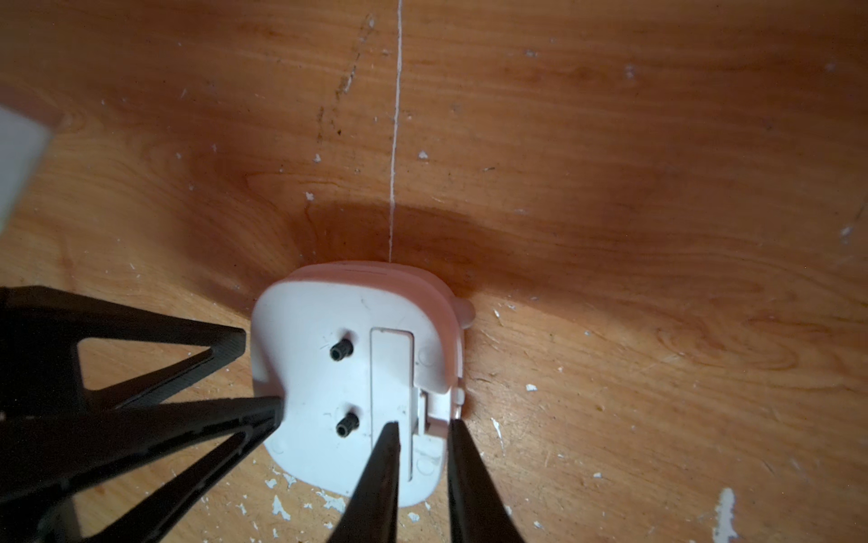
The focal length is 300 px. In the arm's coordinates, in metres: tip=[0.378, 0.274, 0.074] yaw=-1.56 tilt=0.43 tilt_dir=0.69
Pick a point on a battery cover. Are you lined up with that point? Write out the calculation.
Battery cover: pixel (392, 376)
Where the gripper would land: (444, 397)
Offset right in the image ≈ -0.020 m
Offset up in the image ≈ 0.007 m
Image right, in the arm's axes = (cos(yaw), sin(yaw)) = (cos(-1.56), sin(-1.56)) = (0.011, -1.000)
Image up, in the arm's axes = (-sin(yaw), cos(yaw)) = (1.000, 0.011)
Move = offset right × image right + offset up × image up = -0.020 × (0.011, -1.000) + 0.007 × (1.000, 0.011) = (0.007, 0.020) m
Goal = tip + move = (0.378, 0.274) + (0.007, 0.020) = (0.385, 0.294) m
Length of the move = √(0.007² + 0.020²) = 0.021 m
Lined up (within 0.02 m)? 0.021 ≥ 0.02, so no
